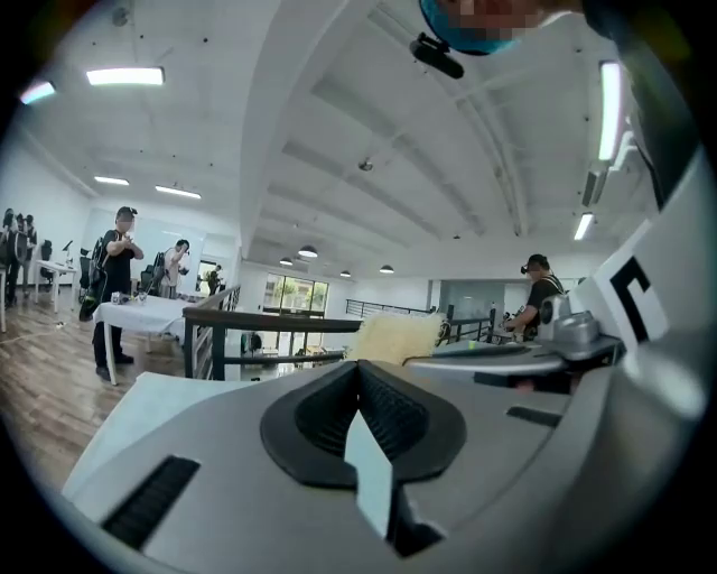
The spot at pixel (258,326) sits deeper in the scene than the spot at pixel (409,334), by 61 centimetres.
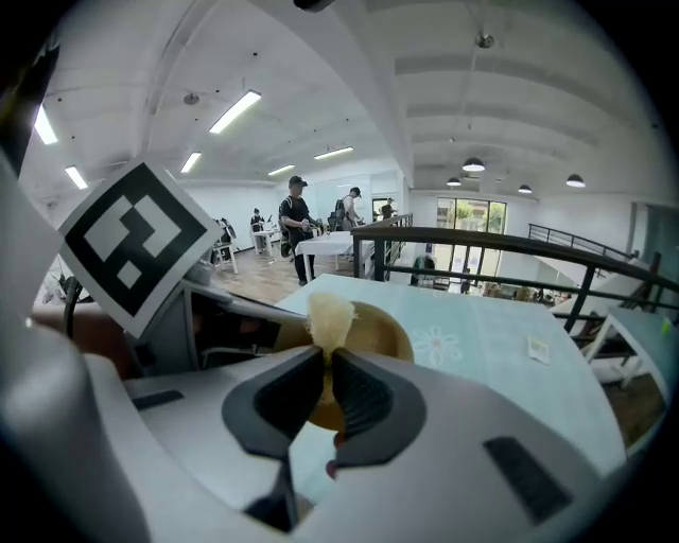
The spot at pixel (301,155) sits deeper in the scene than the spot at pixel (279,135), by 111 centimetres.
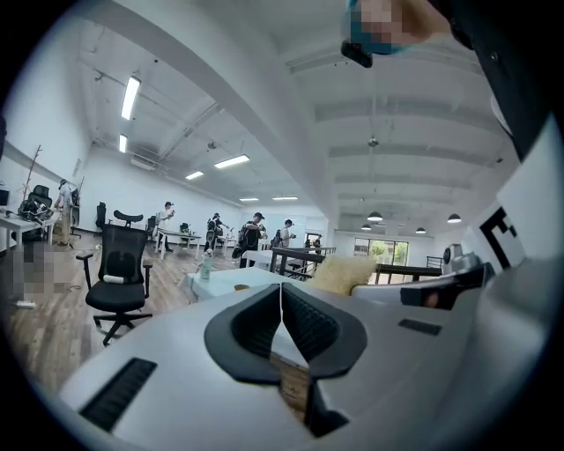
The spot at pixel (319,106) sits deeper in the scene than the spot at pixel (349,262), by 181 centimetres.
